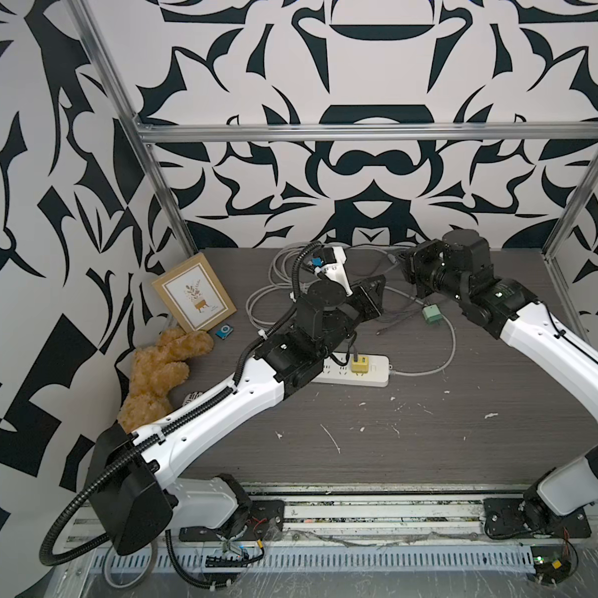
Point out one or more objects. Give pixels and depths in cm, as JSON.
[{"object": "wooden picture frame", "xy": [191, 292], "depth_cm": 98.5}]
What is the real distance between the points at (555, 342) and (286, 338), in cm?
37.6
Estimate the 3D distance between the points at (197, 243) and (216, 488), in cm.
84.5
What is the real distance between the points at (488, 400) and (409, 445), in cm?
23.0
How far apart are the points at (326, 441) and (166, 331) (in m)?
0.495
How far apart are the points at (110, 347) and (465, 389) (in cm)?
84.7
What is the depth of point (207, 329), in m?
1.021
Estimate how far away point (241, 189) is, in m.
1.099
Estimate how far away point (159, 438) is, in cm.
41.9
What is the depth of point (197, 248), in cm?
125.7
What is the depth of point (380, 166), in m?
1.040
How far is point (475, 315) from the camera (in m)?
0.555
